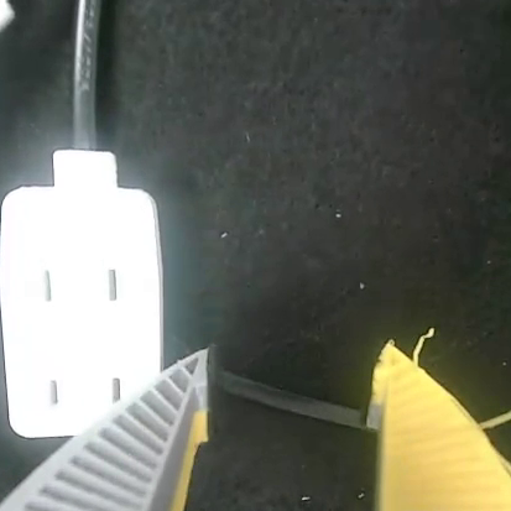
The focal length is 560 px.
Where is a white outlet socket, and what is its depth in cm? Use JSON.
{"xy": [79, 298], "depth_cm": 11.9}
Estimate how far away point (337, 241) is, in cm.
14.0
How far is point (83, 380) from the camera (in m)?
0.121
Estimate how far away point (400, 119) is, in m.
0.138
